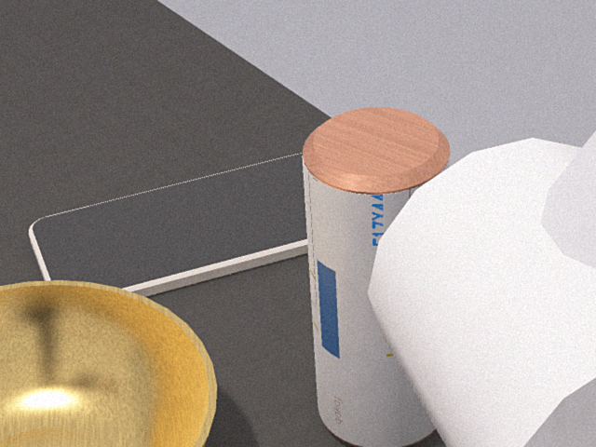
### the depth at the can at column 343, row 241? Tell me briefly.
I'd say 500 millimeters.

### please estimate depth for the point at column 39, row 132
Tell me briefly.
About 769 millimeters.

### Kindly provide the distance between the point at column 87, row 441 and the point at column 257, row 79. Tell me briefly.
approx 295 millimeters

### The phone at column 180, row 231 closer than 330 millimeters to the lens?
nope

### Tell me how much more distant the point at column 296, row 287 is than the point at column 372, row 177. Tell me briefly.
166 millimeters farther.

